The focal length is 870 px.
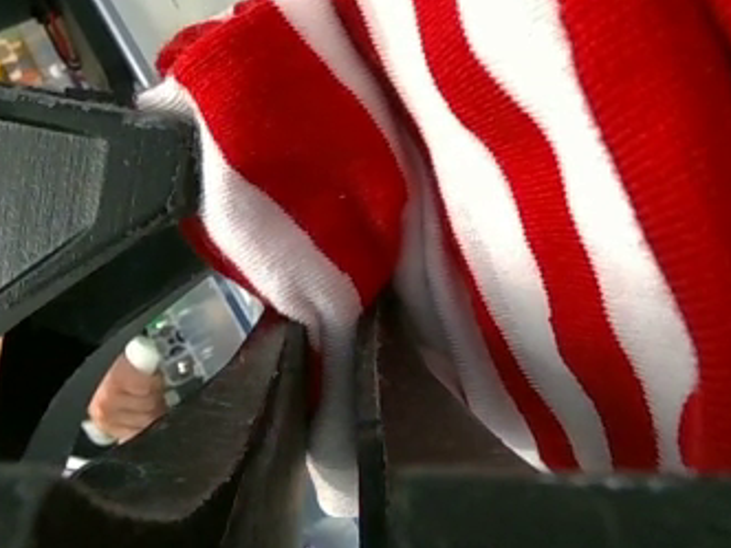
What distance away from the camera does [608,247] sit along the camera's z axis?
0.294 ft

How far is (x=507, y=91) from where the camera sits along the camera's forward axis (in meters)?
0.092

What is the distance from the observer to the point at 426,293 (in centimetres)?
13.5

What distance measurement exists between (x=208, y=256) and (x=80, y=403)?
10.2 centimetres

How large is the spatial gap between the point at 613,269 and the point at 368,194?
1.70 inches

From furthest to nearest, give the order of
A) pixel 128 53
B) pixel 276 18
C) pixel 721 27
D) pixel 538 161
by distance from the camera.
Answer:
pixel 128 53 → pixel 276 18 → pixel 538 161 → pixel 721 27

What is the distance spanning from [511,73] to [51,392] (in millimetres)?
156

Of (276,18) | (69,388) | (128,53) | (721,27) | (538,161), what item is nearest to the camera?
(721,27)

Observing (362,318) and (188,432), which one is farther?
(362,318)

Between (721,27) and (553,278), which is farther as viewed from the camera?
(553,278)

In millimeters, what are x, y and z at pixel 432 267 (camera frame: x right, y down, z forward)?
(10, -1, 134)

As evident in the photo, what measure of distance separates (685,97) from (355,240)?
6.4 cm

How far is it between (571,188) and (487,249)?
29mm

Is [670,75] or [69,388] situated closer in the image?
[670,75]

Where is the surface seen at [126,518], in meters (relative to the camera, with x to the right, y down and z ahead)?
(-0.012, 0.012, 0.043)

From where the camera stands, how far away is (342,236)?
0.125 metres

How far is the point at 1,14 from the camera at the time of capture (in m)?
0.384

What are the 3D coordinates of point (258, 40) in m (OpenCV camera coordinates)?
(-0.015, -0.032, 0.117)

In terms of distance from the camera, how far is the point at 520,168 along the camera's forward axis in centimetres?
10.1

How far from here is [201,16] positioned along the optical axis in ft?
0.712

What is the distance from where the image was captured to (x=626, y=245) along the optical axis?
0.281ft

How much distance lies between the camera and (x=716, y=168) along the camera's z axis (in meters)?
0.070
